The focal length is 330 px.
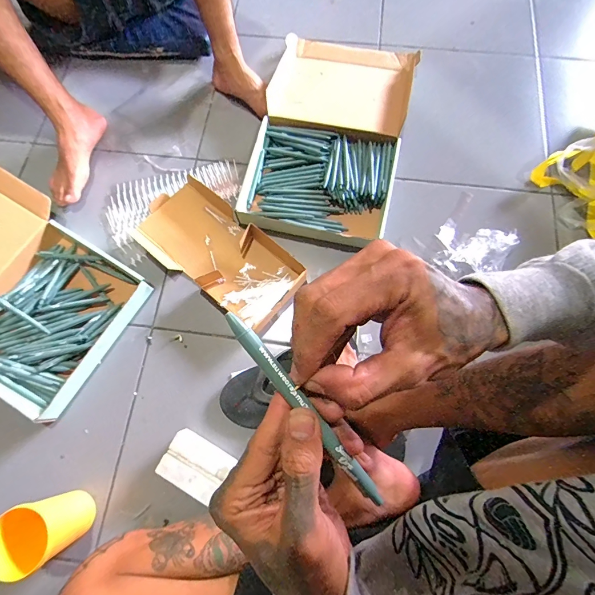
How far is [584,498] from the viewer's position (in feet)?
0.755

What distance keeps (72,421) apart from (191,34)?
0.903m

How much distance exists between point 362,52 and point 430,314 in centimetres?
89.6

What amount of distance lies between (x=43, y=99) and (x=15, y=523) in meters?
0.748

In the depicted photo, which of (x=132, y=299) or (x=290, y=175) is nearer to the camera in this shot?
(x=132, y=299)

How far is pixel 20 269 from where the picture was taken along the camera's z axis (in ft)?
2.198

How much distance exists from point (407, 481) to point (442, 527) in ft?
0.441

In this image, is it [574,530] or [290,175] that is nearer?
[574,530]

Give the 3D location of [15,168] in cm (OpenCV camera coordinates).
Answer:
(-62.2, -28.5, 73.8)

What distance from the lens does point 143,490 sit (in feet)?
1.926

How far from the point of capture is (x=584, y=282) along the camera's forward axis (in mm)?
194

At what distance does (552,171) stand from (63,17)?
1129 millimetres

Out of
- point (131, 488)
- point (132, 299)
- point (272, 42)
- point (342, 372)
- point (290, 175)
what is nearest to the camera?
point (342, 372)

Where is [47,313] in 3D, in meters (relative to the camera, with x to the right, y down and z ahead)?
(-0.485, 0.032, 0.648)

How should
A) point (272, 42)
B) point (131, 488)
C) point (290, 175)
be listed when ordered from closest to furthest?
point (131, 488) → point (290, 175) → point (272, 42)

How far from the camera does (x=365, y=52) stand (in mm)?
824

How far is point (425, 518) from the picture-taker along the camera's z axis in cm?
35.8

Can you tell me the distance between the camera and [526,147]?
0.719 meters

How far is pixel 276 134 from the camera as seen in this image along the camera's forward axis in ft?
2.418

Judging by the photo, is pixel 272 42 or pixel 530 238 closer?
pixel 530 238

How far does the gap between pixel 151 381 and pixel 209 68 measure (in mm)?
746

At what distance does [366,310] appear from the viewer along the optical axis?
171mm

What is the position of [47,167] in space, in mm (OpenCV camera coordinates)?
(-566, -295, 756)
